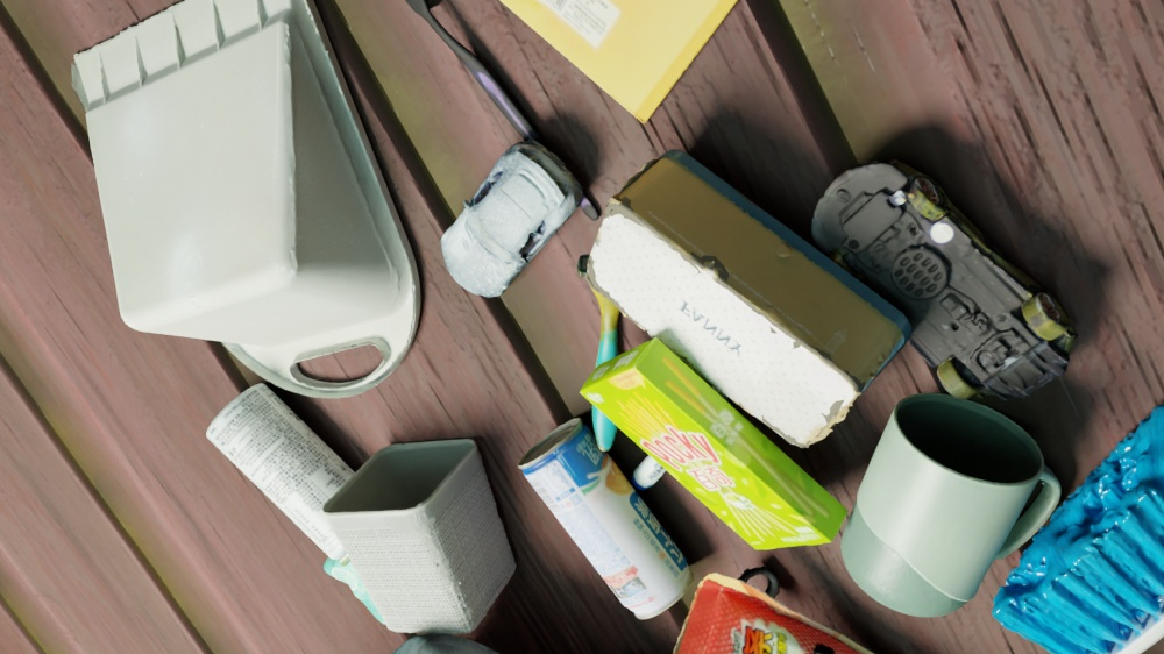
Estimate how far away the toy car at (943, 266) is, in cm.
56.5
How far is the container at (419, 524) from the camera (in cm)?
76.9
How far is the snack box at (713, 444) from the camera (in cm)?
63.5
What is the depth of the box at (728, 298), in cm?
58.5
